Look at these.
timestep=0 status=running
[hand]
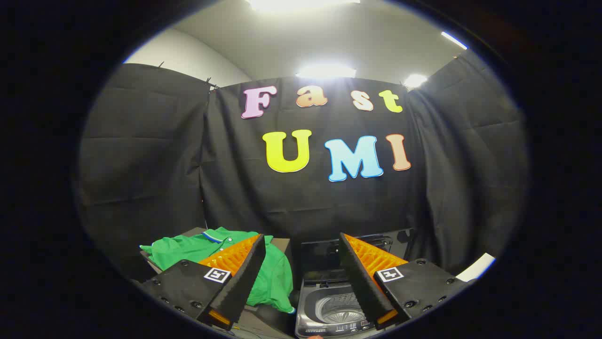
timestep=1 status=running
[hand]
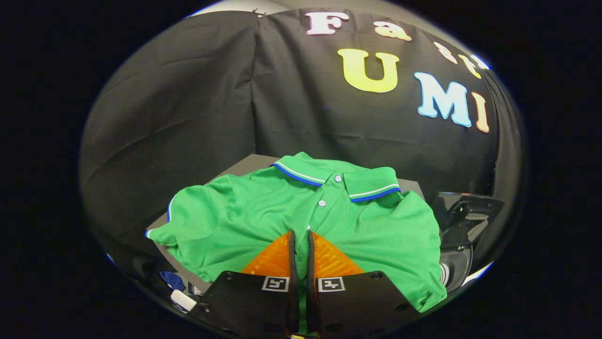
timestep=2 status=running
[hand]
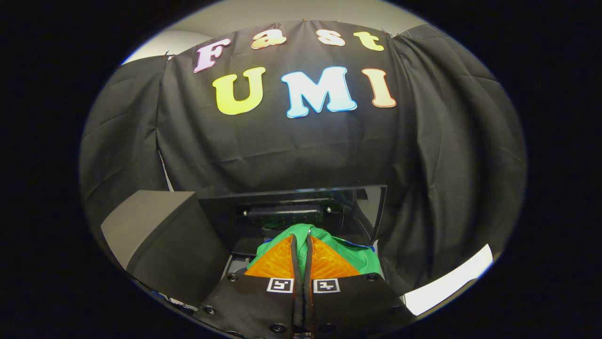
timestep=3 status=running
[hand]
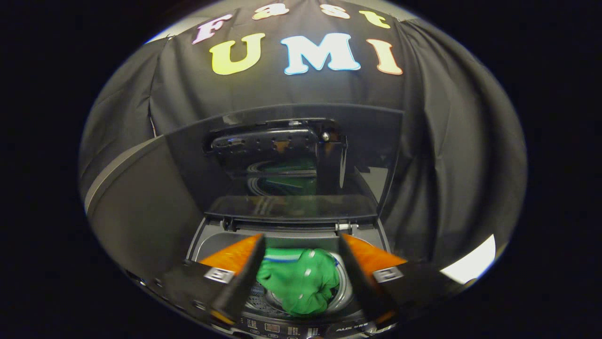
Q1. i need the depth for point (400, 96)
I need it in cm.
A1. 59.5

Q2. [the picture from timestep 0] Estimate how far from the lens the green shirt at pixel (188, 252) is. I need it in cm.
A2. 24.9

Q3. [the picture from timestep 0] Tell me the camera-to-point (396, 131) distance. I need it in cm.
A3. 97.1

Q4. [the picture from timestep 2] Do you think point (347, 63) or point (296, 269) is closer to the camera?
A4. point (296, 269)

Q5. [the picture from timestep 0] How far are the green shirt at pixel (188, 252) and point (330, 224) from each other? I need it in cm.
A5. 82.9

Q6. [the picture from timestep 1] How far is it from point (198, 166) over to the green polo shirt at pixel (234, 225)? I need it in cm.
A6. 58.4

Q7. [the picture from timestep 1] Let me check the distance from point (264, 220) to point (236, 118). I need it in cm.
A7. 68.2

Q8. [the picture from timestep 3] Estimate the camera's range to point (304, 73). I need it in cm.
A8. 55.6

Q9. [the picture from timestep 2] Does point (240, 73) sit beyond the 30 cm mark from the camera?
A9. yes

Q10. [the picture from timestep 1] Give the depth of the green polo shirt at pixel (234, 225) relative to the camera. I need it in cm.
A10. 14.7

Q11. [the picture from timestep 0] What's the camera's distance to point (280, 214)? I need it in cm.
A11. 95.5

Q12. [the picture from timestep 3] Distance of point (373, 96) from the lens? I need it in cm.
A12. 60.0

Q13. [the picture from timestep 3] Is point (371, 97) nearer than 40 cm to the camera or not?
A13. no

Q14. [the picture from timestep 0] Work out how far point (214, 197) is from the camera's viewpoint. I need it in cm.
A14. 89.5

